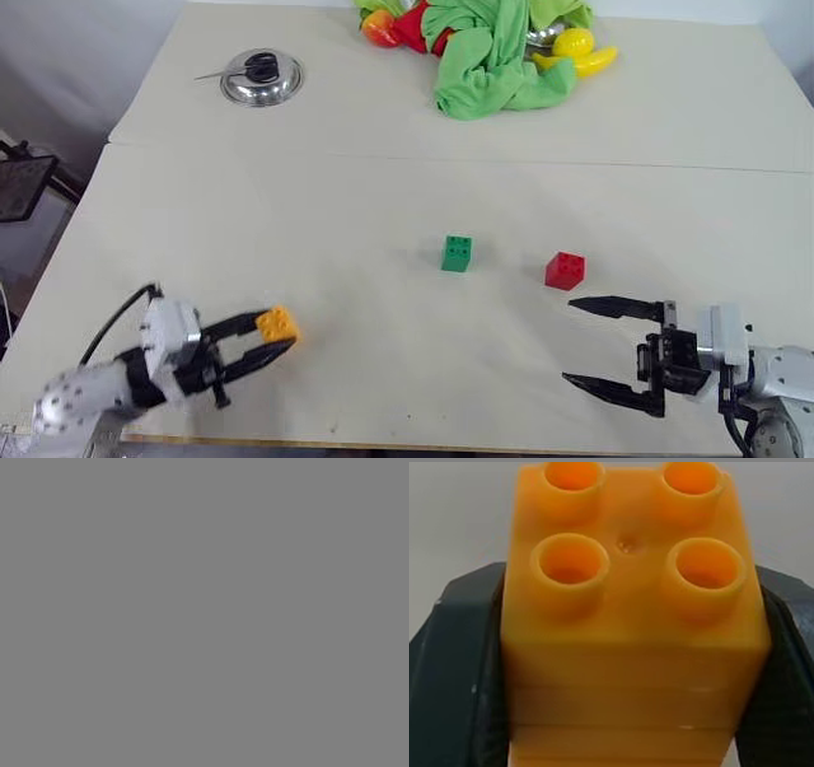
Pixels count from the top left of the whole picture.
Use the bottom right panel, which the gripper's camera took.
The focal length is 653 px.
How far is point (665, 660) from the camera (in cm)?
7.7
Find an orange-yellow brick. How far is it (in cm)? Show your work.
Location: (630, 612)
Endpoints: (501, 618), (766, 624)
Apparent span = √((766 - 501)² + (624 - 618)²) = 265 px
Actual span ≈ 3.1 cm
Distance from the camera = focal length · actual span / apparent span = 653 · 3.1 / 265 = 7.6 cm
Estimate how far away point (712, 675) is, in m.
0.078
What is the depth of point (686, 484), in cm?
9.1
